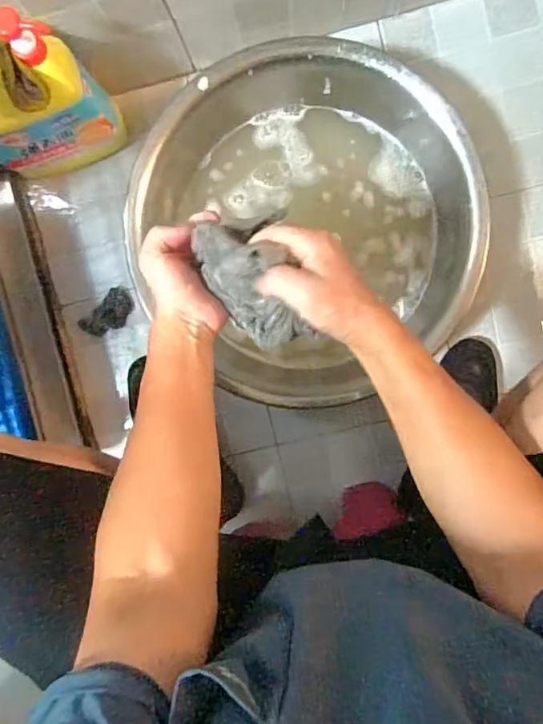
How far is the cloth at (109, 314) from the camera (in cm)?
83.5
